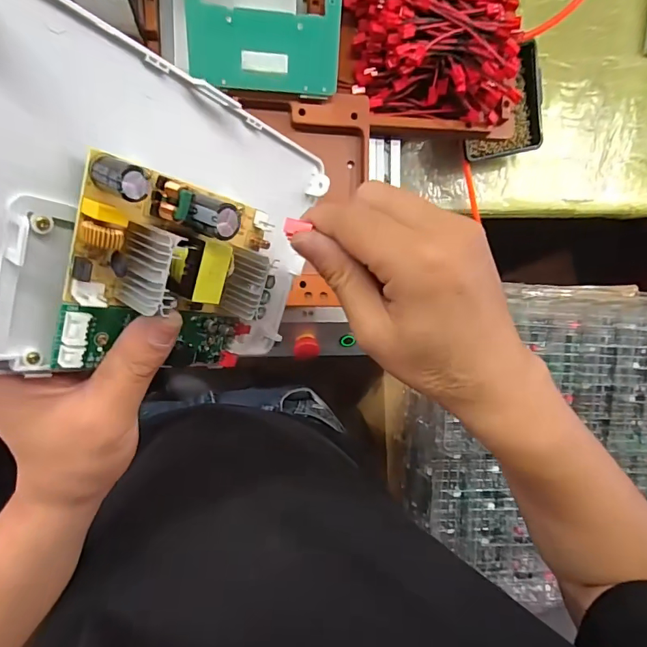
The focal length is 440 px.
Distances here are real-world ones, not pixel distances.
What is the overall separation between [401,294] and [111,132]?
135mm

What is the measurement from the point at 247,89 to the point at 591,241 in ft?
4.280

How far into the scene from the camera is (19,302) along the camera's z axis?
167 millimetres

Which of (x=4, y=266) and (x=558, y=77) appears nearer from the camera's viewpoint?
(x=4, y=266)

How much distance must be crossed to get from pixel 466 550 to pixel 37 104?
55.7 centimetres

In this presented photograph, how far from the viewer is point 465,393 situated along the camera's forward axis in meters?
0.216

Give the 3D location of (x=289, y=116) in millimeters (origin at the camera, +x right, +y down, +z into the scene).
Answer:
(-32, -191, 424)

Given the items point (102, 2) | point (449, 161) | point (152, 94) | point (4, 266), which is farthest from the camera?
point (449, 161)

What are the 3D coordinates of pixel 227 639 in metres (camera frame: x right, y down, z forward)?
(-0.051, 0.166, 0.215)

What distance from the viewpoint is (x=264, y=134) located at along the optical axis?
0.778 feet

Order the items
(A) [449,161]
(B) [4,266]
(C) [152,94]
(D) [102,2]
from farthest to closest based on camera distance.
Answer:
(A) [449,161], (D) [102,2], (C) [152,94], (B) [4,266]

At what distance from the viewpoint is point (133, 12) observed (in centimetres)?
39.9

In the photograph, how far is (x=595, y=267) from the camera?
1.401 metres

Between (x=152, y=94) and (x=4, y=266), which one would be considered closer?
(x=4, y=266)

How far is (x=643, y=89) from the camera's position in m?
0.708

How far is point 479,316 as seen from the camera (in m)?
0.202

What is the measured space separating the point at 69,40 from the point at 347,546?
0.887 ft

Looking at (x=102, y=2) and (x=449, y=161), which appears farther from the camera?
(x=449, y=161)

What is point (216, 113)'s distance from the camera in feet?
0.696

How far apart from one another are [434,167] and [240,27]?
35.9 cm

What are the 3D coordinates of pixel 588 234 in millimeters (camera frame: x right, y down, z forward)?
(806, -261, 1354)

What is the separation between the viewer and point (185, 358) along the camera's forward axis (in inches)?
51.73
